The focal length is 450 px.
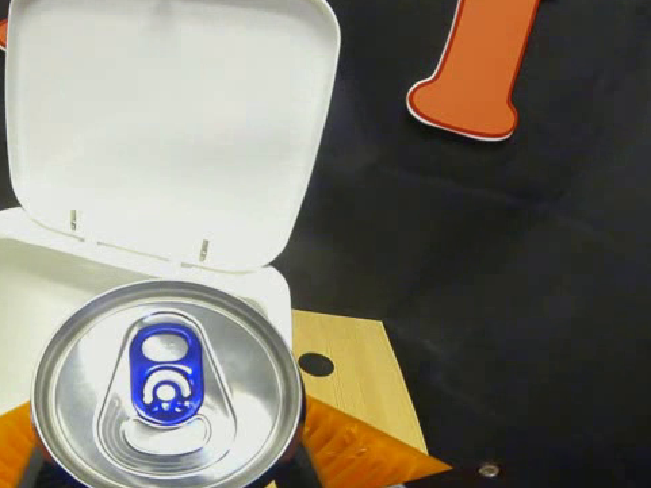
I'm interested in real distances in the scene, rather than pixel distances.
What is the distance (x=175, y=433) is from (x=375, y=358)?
55.1 cm

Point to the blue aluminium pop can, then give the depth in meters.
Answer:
(168, 392), 0.096 meters

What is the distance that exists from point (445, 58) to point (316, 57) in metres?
0.291

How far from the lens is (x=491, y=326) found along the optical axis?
2.096ft

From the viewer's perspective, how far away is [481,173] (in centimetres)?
50.6

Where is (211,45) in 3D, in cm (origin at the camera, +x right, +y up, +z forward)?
(-4.9, 10.9, 18.6)

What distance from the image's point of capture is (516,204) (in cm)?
53.7

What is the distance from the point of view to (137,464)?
86mm

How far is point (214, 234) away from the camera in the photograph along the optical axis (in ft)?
0.793

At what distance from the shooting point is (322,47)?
7.42 inches

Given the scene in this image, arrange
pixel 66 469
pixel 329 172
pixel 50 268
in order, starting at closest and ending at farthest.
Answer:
pixel 66 469
pixel 50 268
pixel 329 172

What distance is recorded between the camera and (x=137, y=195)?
227mm

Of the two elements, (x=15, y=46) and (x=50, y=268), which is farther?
(x=50, y=268)

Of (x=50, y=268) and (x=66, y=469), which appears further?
(x=50, y=268)

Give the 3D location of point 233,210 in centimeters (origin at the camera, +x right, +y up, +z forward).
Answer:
(-5.0, 2.1, 23.4)

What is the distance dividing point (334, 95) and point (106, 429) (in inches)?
16.45

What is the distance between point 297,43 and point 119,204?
0.143 m

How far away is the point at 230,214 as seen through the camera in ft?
0.773
